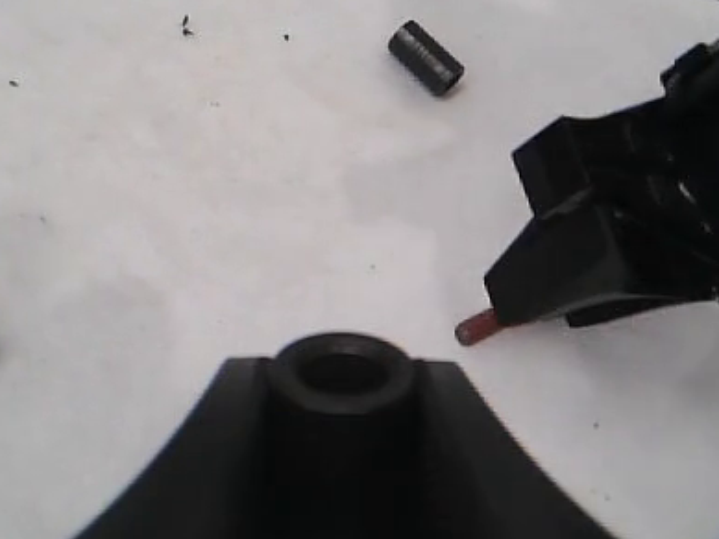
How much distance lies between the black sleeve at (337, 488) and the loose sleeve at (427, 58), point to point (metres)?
~0.308 metres
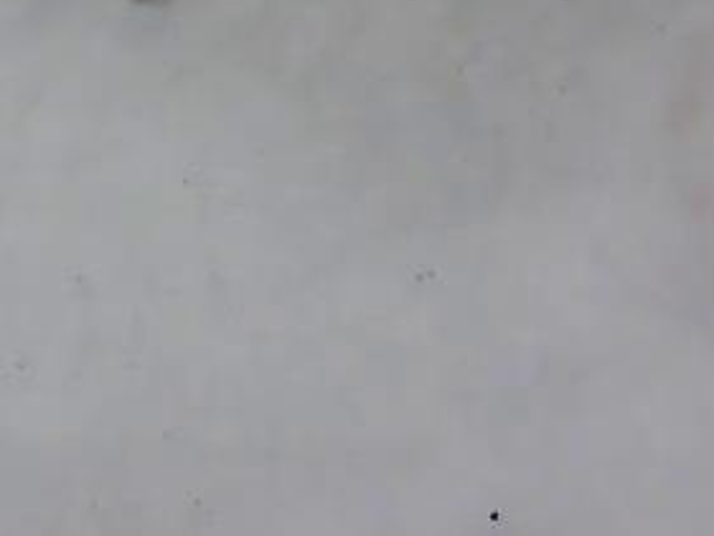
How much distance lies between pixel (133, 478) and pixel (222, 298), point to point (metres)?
~0.056 metres
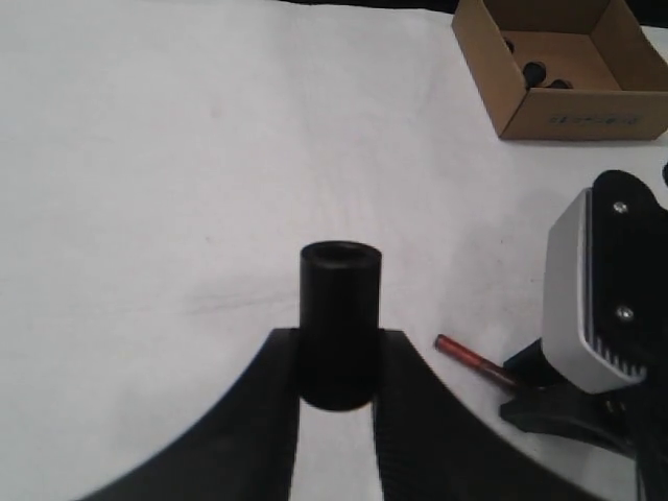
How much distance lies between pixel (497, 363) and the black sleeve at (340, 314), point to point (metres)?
~0.220 metres
